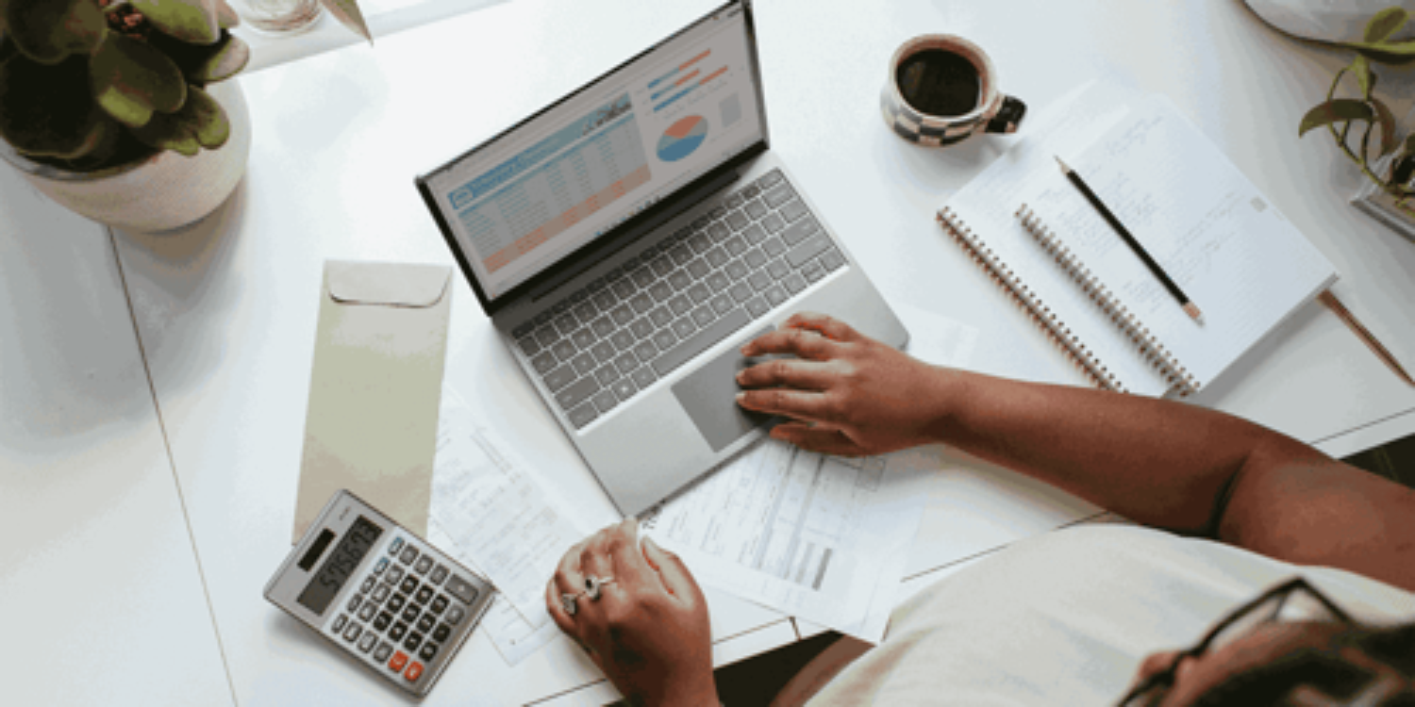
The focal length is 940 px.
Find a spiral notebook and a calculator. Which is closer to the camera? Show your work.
Spiral notebook: pixel (1161, 219), depth ≈ 85.7 cm
Calculator: pixel (380, 592), depth ≈ 76.8 cm
Compare the depths: 76.8 < 85.7
Closer to the camera: calculator
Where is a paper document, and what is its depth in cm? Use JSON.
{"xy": [813, 516], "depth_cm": 80.8}
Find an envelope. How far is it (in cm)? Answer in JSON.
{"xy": [374, 388], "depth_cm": 80.3}
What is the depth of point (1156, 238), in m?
0.854
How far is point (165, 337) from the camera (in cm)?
79.8
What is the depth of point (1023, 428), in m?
0.801
